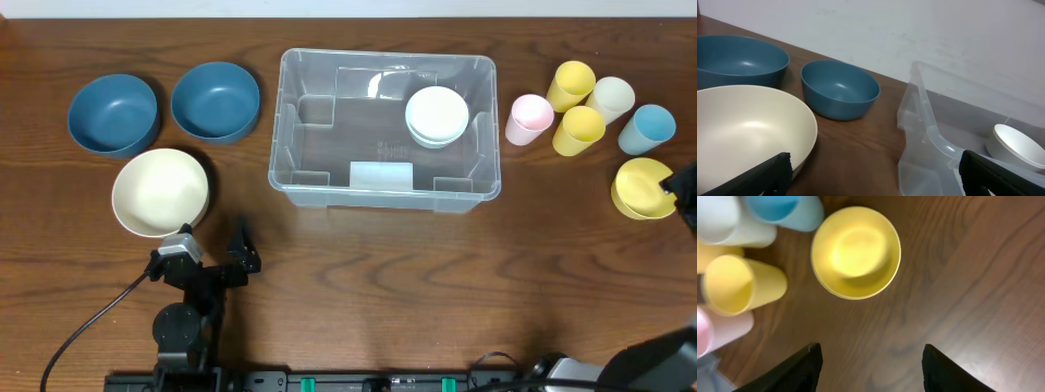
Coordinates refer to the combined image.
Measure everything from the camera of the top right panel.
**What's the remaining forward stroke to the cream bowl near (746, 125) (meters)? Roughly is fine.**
Roughly 0.15 m.

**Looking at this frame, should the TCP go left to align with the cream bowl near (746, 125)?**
Yes.

